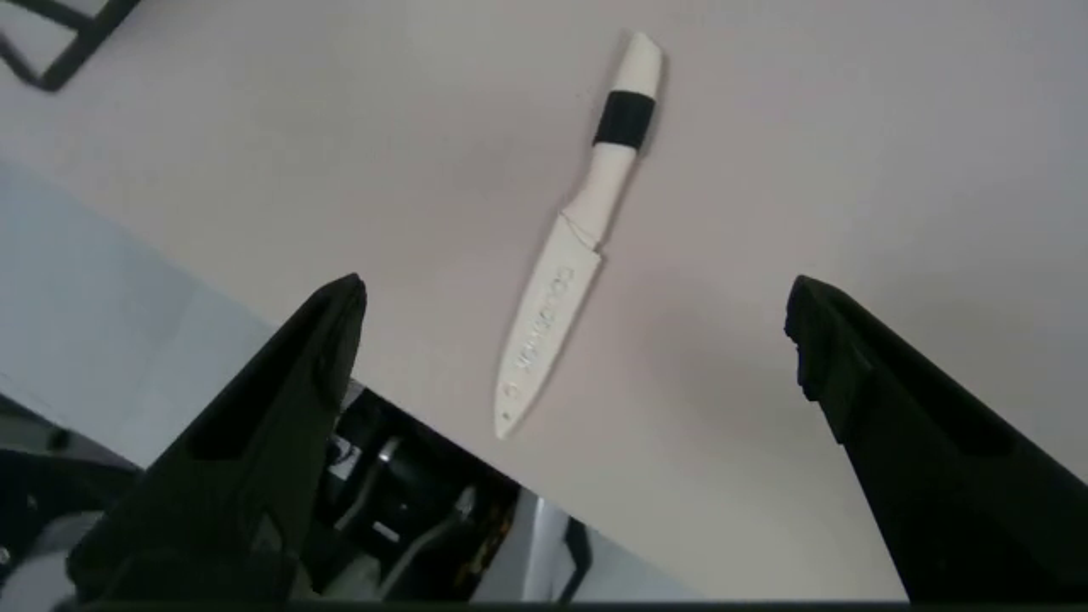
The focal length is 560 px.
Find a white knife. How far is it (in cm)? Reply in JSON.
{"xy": [568, 262], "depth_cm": 24.9}
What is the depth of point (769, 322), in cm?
24.0
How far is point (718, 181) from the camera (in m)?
0.240
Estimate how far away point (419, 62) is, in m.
0.260
